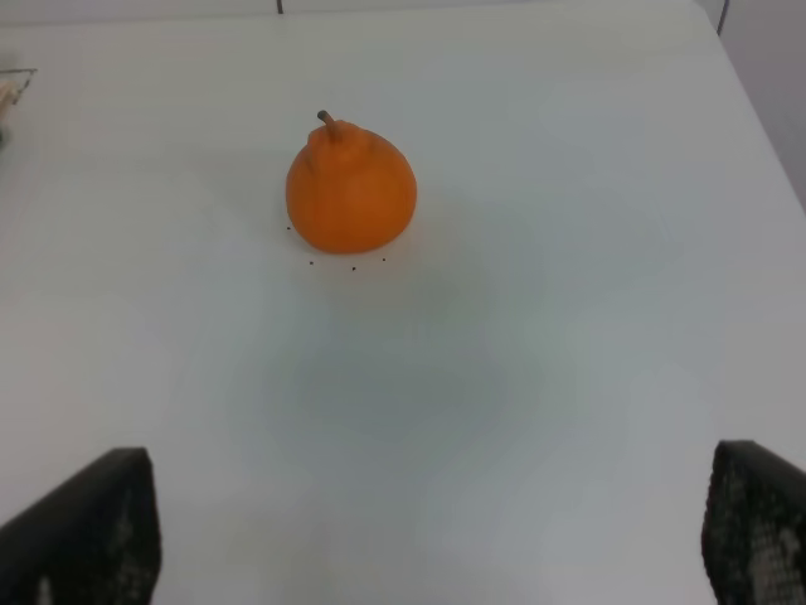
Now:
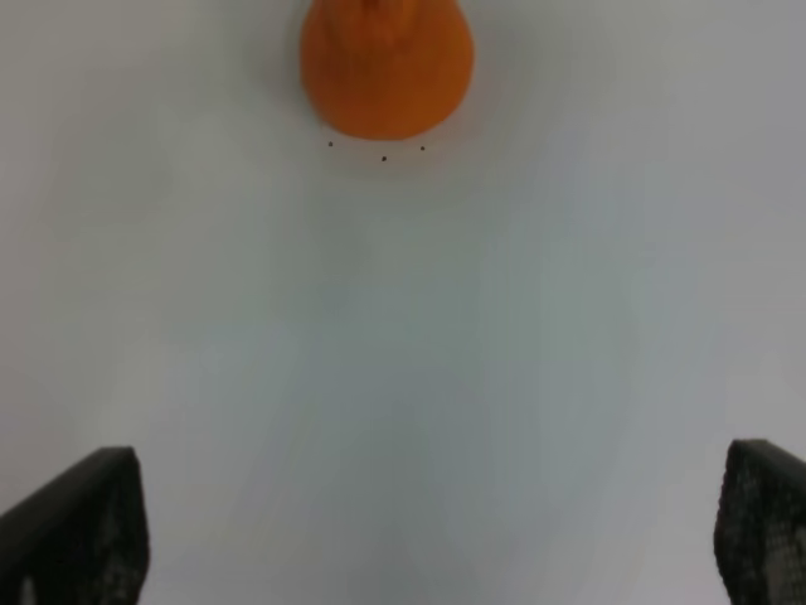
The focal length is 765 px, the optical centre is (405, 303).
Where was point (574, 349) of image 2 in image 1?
[519, 383]
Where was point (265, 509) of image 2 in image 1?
[259, 526]
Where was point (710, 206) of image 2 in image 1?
[614, 280]
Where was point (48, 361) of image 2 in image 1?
[69, 426]
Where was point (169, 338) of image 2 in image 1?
[175, 401]
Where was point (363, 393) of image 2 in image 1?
[343, 429]
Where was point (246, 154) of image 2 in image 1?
[242, 271]
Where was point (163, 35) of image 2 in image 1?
[177, 203]
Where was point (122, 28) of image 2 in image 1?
[145, 200]
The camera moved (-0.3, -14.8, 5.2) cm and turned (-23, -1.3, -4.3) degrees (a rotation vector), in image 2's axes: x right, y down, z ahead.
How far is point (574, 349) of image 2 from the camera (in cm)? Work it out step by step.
In image 1: (519, 383)
Lens distortion: small
With the camera's turn undone = (519, 383) rotated by (23, 1.3, 4.3) degrees = (547, 78)
Disparity in y = 78 − 349 = -271 px
Pixels from centre = 78 − 303 = -225 px
Depth = (focal length × move down − pixels from centre × move ahead) ÷ disparity = (765 × (-14.8) − (-225) × 5.2) ÷ (-271) = (-11322 − (-1170)) ÷ (-271) = -10152 ÷ (-271) = 37.5 cm
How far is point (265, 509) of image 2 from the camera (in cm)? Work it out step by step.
In image 1: (259, 526)
Lens distortion: small
With the camera's turn undone = (259, 526) rotated by (23, 1.3, 4.3) degrees = (277, 202)
Disparity in y = 202 − 509 = -307 px
Pixels from centre = 202 − 303 = -101 px
Depth = (focal length × move down − pixels from centre × move ahead) ÷ disparity = (765 × (-14.8) − (-101) × 5.2) ÷ (-307) = (-11322 − (-525.2)) ÷ (-307) = -10796.8 ÷ (-307) = 35.2 cm
